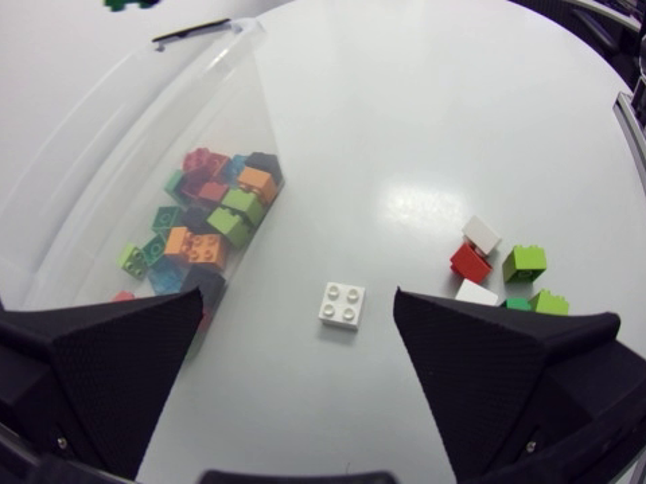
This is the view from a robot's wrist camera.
**Question:** Depth to the single white four-stud brick at pixel column 342, row 303, please. Give it in cm. Digits only.
**Answer:** 23.9

**Question:** Pick the nearer of the surface at column 255, row 270 and the surface at column 528, row 47.
**Answer:** surface at column 255, row 270

**Question:** What distance is there between the surface at column 172, row 75 and the single white four-stud brick at pixel column 342, row 303 in cm? Digits only.
**Answer:** 28.6

